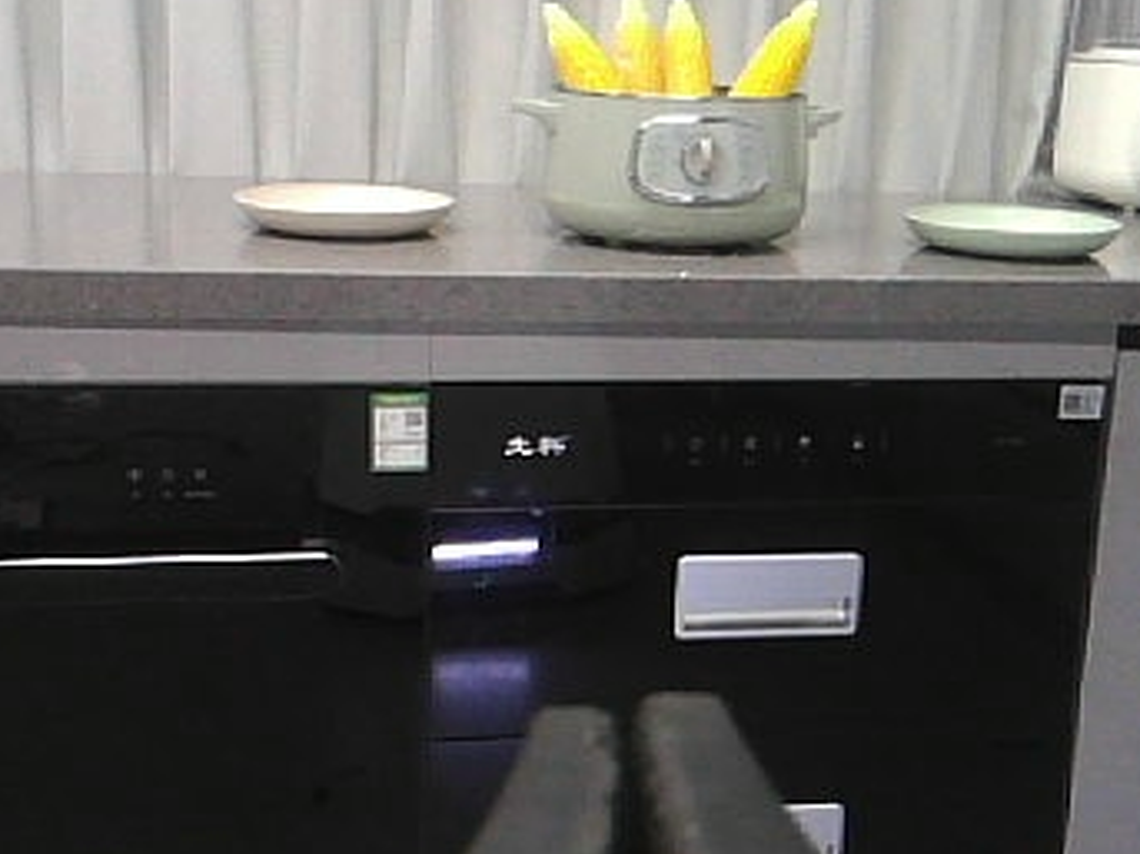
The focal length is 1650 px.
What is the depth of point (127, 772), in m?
1.36
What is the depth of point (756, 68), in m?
1.52
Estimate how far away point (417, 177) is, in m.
1.90
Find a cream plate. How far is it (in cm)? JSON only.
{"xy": [294, 204], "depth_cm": 149.5}
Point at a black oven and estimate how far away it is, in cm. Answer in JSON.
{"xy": [94, 716], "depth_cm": 134.2}
